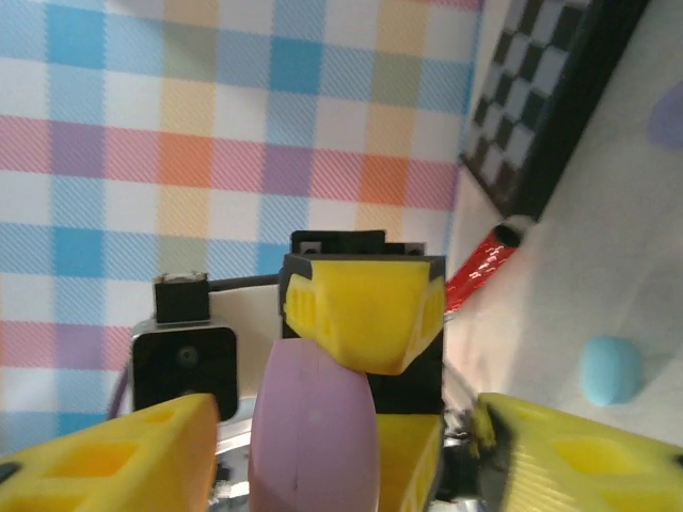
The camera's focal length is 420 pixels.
**I want the one farther from the camera, point 602,19 or point 497,416.**
point 602,19

**Between point 67,200 and point 624,424, which is at greater depth?**
point 67,200

**Tell me how far into the scene point 561,115 sits, measured from the camera. (Unit: cm)**
41.2

**In this picture, how far from the camera is point 662,412, in cm?**
31.6

**What's the camera's distance to point 243,29, in cm?**
68.9

**How far is point 602,19 away from point 624,424, in cm?**
34.9

